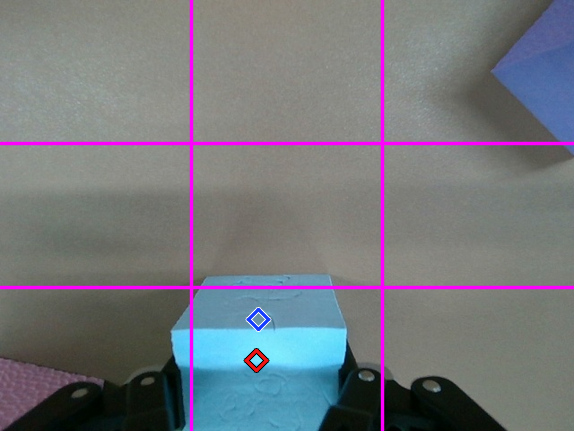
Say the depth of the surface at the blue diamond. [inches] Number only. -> 4.8
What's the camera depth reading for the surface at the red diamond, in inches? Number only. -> 4.6
